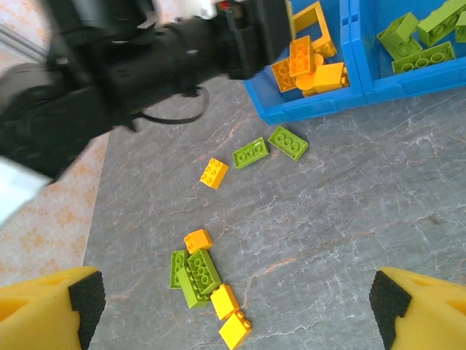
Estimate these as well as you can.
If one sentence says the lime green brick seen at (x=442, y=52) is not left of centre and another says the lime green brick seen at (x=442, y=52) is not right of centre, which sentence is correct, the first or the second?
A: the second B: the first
B
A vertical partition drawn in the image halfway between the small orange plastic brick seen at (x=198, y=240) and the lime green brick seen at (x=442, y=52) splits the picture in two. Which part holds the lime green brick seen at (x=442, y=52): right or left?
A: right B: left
A
